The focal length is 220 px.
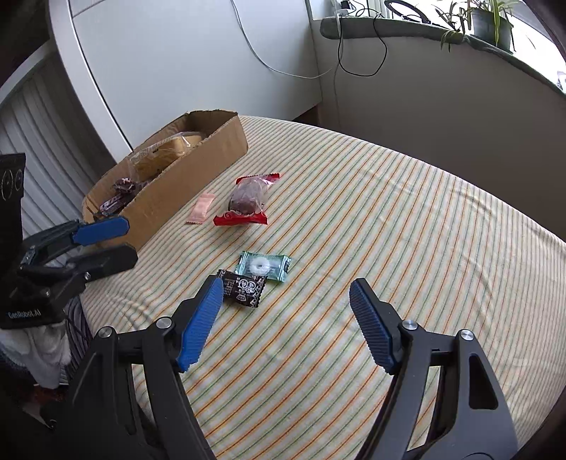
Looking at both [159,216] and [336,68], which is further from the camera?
[336,68]

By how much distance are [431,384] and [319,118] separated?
83.0 cm

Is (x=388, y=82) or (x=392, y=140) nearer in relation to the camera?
(x=388, y=82)

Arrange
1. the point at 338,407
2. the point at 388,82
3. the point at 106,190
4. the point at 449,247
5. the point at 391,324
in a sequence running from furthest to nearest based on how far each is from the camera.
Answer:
the point at 388,82 > the point at 106,190 > the point at 449,247 > the point at 338,407 > the point at 391,324

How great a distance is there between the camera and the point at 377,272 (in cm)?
16.7

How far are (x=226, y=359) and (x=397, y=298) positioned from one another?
143mm

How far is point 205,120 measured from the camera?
13.27 inches

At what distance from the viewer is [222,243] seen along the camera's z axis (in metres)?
0.216

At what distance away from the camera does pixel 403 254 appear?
0.559ft

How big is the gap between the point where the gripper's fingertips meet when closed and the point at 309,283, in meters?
0.050

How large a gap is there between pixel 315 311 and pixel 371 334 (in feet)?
0.268

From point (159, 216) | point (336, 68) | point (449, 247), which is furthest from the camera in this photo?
point (336, 68)

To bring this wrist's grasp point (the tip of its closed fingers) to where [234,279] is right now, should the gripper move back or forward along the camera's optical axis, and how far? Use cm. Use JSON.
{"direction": "forward", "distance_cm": 4.7}

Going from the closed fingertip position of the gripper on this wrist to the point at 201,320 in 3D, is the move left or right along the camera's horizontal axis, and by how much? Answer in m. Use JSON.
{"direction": "left", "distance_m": 0.037}

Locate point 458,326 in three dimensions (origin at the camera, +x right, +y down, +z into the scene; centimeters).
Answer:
(13.9, 8.1, 11.8)

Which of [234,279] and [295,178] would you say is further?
[295,178]

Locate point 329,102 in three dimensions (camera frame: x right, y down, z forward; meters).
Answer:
(0.156, -0.419, 0.659)

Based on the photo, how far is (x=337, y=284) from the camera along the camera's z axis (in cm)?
16.8

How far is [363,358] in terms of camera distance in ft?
0.416

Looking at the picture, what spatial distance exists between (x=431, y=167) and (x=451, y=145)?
395 millimetres

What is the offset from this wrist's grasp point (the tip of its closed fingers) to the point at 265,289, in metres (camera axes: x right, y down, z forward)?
(-0.017, 0.018, 0.047)

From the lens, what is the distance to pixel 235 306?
170 mm

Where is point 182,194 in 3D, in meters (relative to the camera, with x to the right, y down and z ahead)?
(-0.129, -0.038, 0.254)

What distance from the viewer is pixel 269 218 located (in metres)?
0.225

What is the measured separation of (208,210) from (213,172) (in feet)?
0.198

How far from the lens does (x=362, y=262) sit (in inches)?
6.90

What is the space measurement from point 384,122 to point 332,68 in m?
0.237
